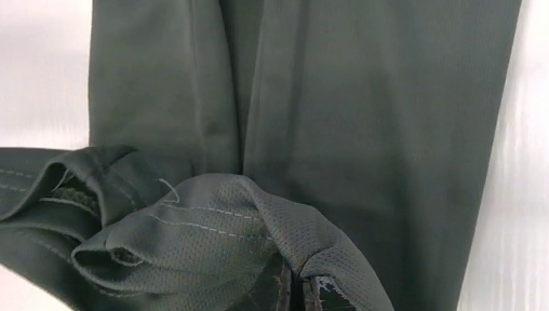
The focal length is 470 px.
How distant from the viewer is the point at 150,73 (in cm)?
26.7

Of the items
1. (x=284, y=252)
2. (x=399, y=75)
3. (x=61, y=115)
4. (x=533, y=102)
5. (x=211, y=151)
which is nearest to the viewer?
(x=284, y=252)

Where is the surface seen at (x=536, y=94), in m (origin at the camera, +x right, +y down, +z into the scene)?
(0.108, -0.025, 0.188)

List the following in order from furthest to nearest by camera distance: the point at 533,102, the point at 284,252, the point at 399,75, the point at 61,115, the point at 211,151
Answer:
the point at 61,115
the point at 211,151
the point at 399,75
the point at 533,102
the point at 284,252

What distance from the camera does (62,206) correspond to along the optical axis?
0.169 metres

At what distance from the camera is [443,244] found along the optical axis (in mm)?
204

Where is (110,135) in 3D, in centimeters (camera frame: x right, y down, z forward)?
(-9.4, -1.1, 27.8)

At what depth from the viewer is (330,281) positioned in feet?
0.372

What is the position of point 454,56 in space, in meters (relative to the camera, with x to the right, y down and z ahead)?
(0.078, -0.043, 0.201)

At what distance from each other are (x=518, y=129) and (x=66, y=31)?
25.8cm

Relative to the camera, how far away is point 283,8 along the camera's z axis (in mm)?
231

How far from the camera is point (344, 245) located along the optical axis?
13.6 centimetres

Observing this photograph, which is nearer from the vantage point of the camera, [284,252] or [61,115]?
[284,252]

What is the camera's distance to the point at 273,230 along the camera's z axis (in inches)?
5.08

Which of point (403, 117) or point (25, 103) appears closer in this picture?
point (403, 117)

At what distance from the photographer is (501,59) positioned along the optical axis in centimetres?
19.3

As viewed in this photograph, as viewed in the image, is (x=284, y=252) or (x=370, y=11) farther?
(x=370, y=11)

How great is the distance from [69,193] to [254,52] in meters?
0.113

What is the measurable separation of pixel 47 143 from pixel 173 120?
0.106 meters

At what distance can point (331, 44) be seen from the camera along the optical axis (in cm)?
22.4

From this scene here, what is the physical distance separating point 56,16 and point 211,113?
0.432 ft

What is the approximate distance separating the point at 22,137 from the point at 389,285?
0.255 m

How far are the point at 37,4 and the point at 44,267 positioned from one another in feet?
0.666
